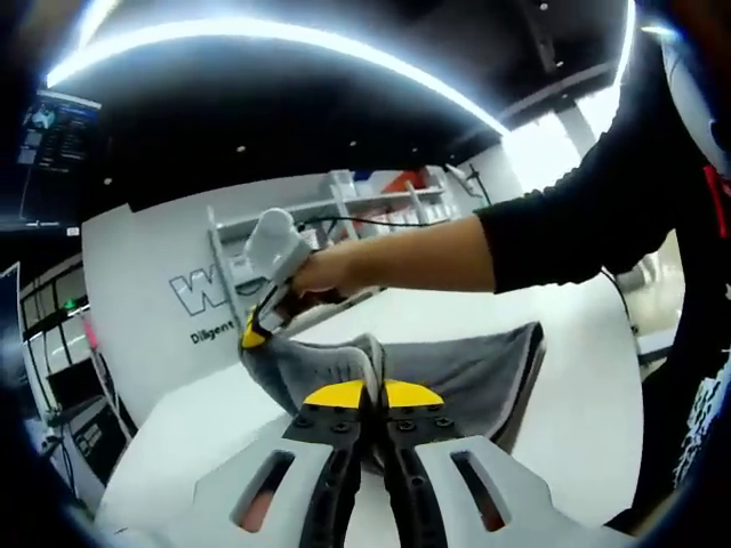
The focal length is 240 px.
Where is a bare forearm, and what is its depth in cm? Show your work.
Pixel: (446, 257)
Opposite edges: (422, 228), (422, 288)
Span in the image = 288 - 228 = 60 px
True span: about 6.9 cm
Depth = focal length * true span / span in the image = 240 * 6.9 / 60 = 27.6 cm
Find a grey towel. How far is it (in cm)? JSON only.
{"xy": [483, 376], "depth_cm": 23.7}
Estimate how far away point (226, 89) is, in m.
1.388
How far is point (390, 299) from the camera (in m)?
1.072
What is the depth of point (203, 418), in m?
0.367
